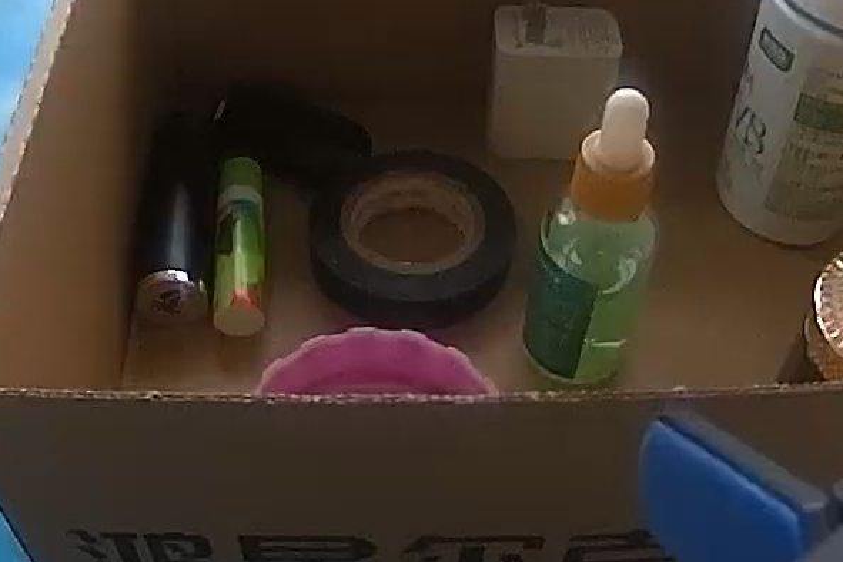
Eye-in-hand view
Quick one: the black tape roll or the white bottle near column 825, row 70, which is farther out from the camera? The black tape roll
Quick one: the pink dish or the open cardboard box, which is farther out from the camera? The pink dish
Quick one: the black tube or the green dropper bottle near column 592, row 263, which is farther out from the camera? The black tube
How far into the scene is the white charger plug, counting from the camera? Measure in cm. Around 35.0cm
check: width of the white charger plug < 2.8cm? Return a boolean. False
